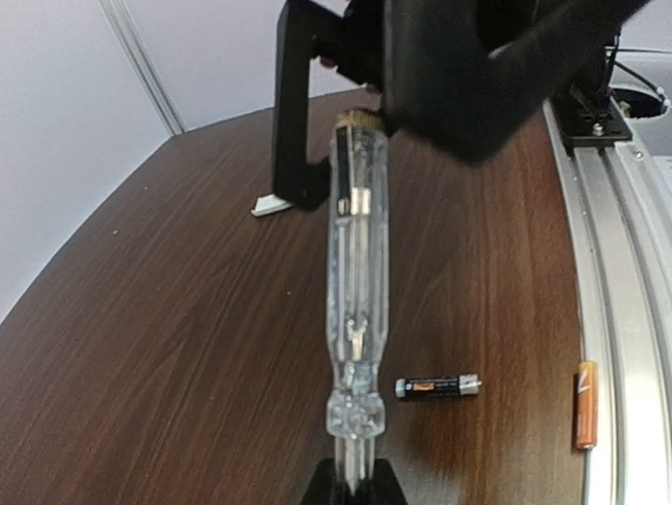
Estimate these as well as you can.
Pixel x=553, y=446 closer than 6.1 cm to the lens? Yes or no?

no

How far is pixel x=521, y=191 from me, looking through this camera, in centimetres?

28.6

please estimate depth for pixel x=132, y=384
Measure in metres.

0.267

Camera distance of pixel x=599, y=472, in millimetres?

129

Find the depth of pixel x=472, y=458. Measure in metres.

0.158

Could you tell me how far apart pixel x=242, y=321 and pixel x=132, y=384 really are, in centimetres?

10.3

